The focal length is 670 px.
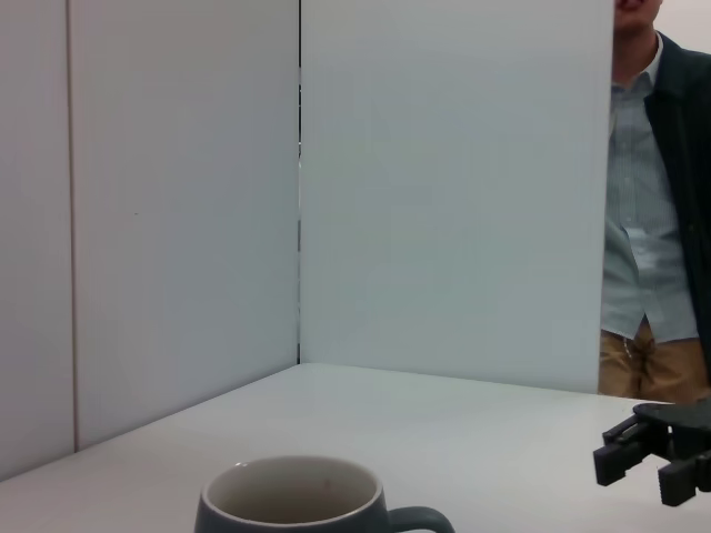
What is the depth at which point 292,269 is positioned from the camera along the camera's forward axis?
935mm

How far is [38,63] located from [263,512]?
415mm

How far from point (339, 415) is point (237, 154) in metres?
0.328

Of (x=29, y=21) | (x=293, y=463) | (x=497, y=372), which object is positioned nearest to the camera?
(x=293, y=463)

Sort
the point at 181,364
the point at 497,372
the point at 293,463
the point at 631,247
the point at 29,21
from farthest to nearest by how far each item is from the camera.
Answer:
the point at 631,247
the point at 497,372
the point at 181,364
the point at 29,21
the point at 293,463

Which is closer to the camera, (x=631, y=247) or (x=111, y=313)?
(x=111, y=313)

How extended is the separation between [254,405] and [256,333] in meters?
0.128

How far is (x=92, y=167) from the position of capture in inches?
23.73

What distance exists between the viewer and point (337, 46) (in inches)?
36.22

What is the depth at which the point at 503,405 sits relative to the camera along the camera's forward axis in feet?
2.483

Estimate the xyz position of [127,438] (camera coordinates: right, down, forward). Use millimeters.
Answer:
(-207, 159, 640)

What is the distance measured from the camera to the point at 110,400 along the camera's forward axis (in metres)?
0.636

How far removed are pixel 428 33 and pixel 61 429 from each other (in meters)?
0.631

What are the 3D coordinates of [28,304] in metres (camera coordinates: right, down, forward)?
(-0.257, 0.029, 0.549)

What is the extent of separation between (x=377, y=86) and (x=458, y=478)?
0.549m

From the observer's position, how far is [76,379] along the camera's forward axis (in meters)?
0.596

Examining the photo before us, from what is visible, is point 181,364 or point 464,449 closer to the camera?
point 464,449

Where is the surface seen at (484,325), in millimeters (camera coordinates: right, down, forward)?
(177, 73, 875)

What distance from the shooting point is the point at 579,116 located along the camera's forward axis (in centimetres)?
81.9

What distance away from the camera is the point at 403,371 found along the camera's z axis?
920mm

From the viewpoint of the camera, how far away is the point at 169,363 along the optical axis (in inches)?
27.96

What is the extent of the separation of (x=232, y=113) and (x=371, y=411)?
0.377 metres

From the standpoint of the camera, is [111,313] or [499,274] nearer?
[111,313]
